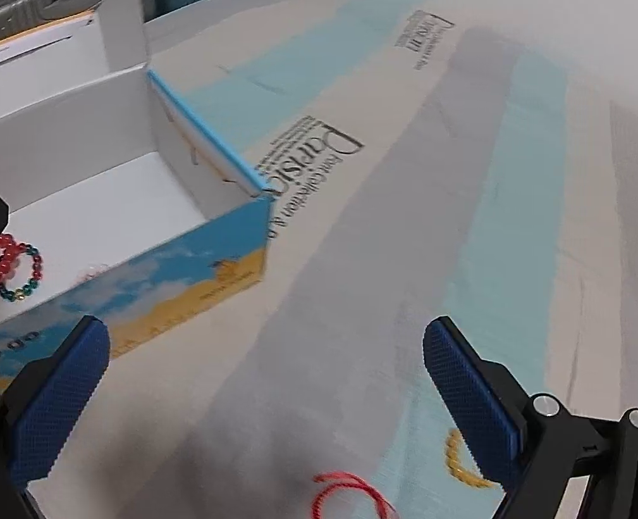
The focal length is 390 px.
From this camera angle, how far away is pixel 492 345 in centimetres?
38.1

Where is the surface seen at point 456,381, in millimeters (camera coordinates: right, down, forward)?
(37, 33, 95)

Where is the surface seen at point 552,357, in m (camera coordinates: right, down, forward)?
(0.272, 0.120, 0.385)

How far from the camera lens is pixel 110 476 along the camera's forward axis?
0.782 ft

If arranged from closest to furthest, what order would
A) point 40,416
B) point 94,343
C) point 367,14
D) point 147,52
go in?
point 40,416 < point 94,343 < point 147,52 < point 367,14

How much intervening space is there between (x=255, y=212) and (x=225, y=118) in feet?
0.964

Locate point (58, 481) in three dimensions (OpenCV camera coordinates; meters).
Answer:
(-0.194, 0.185, 0.220)

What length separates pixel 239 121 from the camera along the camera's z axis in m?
0.509

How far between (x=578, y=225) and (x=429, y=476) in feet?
1.520

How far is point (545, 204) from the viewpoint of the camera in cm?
53.8

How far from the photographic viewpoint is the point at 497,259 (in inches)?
17.86

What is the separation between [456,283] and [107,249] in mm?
372

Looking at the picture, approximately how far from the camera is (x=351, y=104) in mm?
584

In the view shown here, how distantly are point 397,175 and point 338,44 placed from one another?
0.373 metres

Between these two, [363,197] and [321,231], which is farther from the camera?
[363,197]

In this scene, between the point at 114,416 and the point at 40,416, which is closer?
the point at 40,416

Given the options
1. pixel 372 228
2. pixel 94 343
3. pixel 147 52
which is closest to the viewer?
pixel 94 343

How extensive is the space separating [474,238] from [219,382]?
34.4 cm

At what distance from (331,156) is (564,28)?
33.34 inches

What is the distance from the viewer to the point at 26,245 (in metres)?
0.316

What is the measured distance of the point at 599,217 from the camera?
1.817 feet

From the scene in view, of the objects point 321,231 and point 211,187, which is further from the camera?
point 321,231

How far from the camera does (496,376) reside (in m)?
0.085
